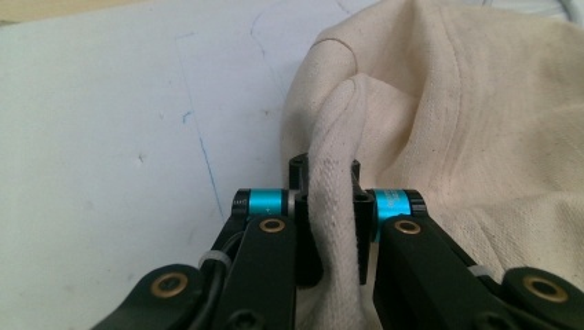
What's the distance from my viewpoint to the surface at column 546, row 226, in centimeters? 12.5 cm.
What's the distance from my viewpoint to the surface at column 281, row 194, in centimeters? 8.9 cm.
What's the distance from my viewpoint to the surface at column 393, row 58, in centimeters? 15.8 cm.
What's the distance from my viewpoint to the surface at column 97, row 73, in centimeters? 18.9 cm.
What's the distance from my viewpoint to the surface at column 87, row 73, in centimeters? 18.9 cm.
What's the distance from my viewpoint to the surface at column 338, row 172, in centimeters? 8.5 cm.
